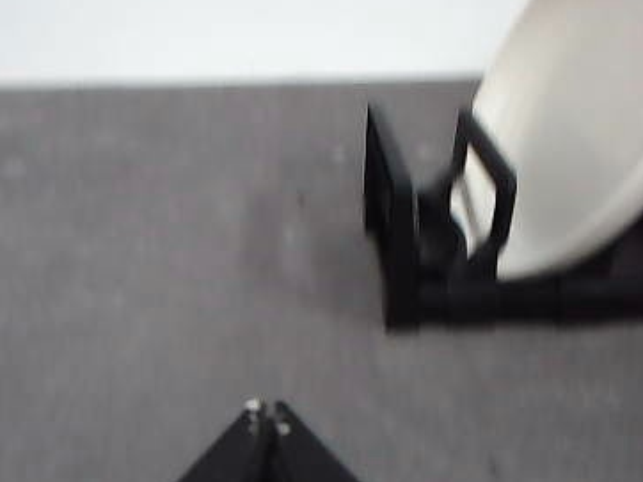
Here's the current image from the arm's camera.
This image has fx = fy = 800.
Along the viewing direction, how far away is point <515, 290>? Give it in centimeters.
38.5 cm

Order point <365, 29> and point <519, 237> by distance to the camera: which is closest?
Point <519, 237>

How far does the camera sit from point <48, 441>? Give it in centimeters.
31.5 cm

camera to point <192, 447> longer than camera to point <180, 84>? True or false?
False

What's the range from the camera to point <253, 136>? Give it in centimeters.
61.8 cm

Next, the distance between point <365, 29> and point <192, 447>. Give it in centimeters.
52.1 cm

